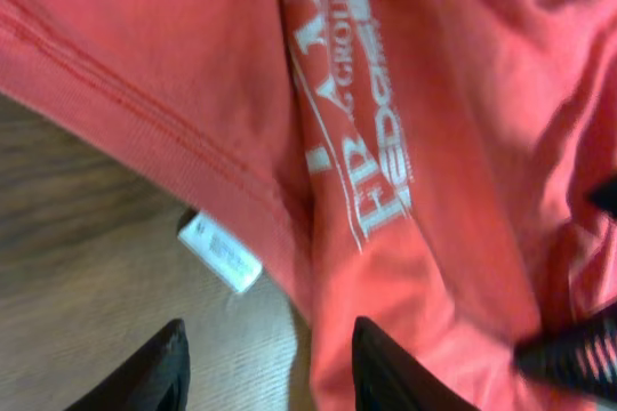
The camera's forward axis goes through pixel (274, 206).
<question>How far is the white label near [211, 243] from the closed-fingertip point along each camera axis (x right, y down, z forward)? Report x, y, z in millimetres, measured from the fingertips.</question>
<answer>(-21, -20, 40)</answer>
